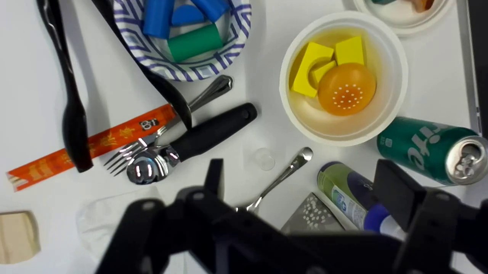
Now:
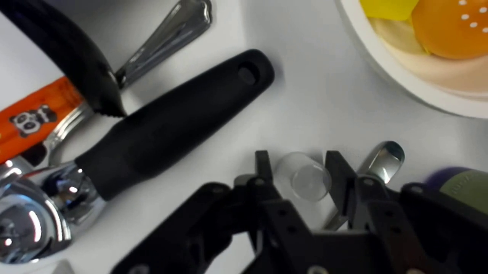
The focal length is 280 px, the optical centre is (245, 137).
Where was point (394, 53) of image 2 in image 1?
[311, 109]
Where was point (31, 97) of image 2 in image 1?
[148, 113]
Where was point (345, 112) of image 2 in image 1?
[288, 132]
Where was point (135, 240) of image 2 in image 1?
[187, 181]
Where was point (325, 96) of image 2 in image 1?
[280, 124]
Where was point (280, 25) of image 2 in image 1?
[262, 90]
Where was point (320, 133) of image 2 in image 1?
[275, 141]
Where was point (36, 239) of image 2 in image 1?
[149, 175]
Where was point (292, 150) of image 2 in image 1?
[262, 147]
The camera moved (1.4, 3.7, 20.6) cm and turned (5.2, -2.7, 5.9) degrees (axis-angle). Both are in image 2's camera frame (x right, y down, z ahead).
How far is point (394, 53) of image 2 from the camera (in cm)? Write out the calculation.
Match in image 1: (311, 109)
Lens distortion: small
Corrected for the turn = (311, 109) rotated by (-5.2, 2.7, -5.9) degrees = (323, 127)
Shift in y = 127 - 53 = 74 px
Pixels from centre = 127 - 137 = -10 px
Depth = (focal length * move down - pixels from centre * move ahead) / shift = (280 * 3.7 - (-10) * 20.6) / 74 = (1036 - (-206)) / 74 = 1242 / 74 = 16.8 cm
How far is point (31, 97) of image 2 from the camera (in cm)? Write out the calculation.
Match in image 1: (148, 113)
Lens distortion: small
Corrected for the turn = (148, 113) rotated by (-5.2, 2.7, -5.9) degrees = (162, 148)
Shift in x = 162 - 31 = 131 px
Pixels from centre = 162 - 245 = -83 px
Depth = (focal length * move right - pixels from centre * move ahead) / shift = (280 * 1.4 - (-83) * 20.6) / 131 = (392 - (-1709.8)) / 131 = 2101.8 / 131 = 16.0 cm
